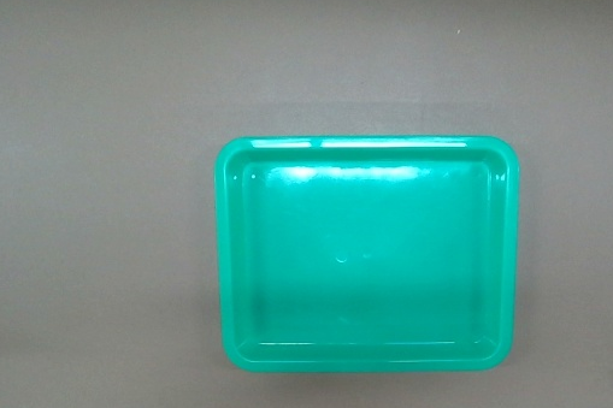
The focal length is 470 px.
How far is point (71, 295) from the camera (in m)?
0.554
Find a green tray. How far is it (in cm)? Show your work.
Pixel: (369, 248)
Opposite edges: (218, 253), (514, 253)
Size in pixels = 514 − 218 = 296 px
Real size ≈ 33.1 cm
Depth = focal length × real size ÷ size in pixels = 470 × 33.1 ÷ 296 = 52.6 cm
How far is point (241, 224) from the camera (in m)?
0.534
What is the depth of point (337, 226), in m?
0.544
